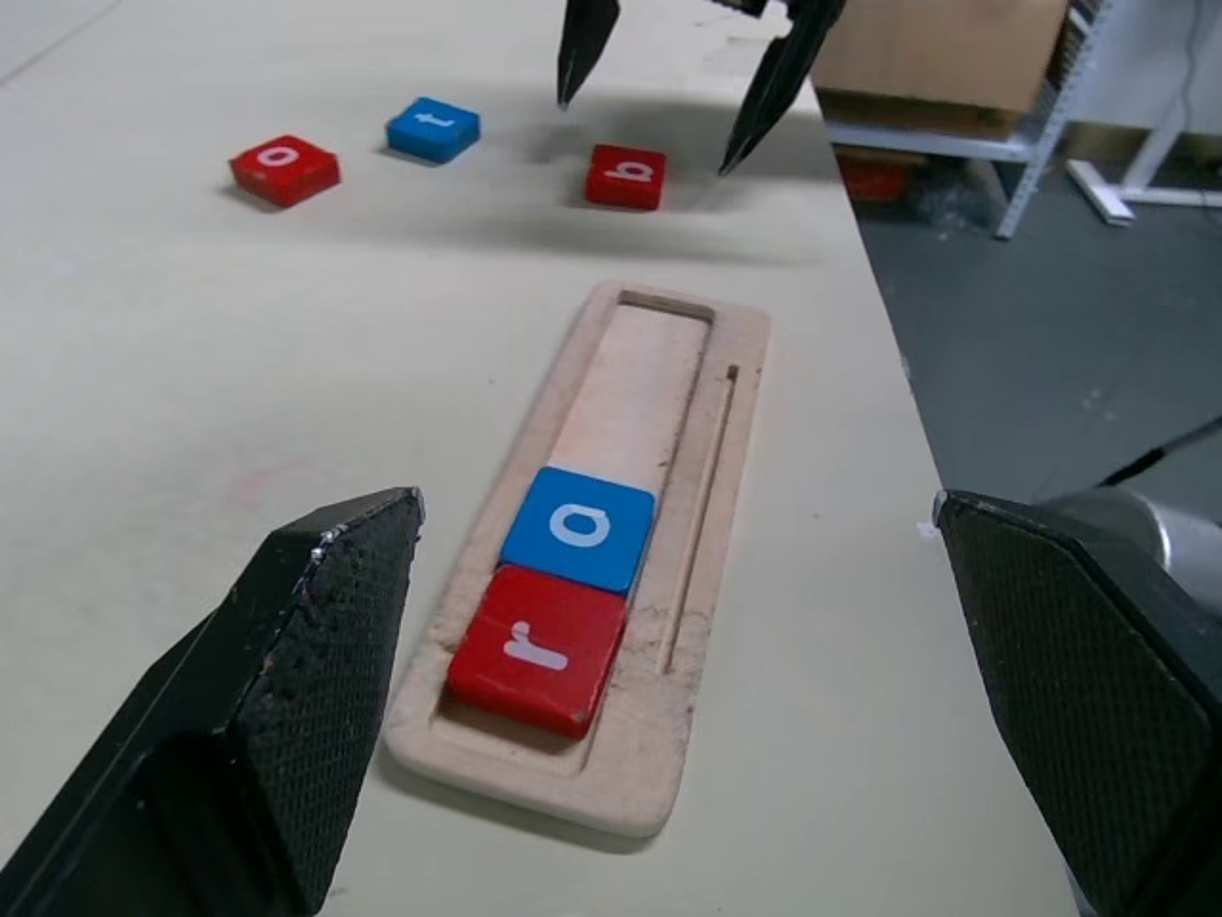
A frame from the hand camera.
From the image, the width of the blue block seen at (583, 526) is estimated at 31 millimetres.
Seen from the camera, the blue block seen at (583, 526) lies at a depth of 179 millimetres.
